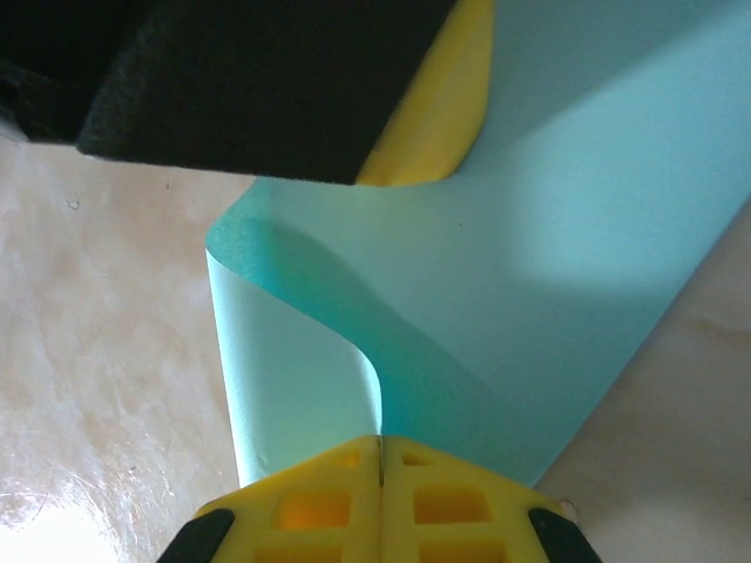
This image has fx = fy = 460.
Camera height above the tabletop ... 3.9 inches
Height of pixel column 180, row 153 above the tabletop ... 2.3 inches
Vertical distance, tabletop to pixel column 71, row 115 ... 2.6 inches
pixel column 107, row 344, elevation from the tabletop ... 0.0 inches
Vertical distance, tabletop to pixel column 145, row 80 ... 2.5 inches
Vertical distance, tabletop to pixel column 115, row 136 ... 2.5 inches
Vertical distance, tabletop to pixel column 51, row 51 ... 2.7 inches
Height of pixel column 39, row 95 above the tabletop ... 2.7 inches
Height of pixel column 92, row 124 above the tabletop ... 2.5 inches
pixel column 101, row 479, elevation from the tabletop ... 0.0 inches
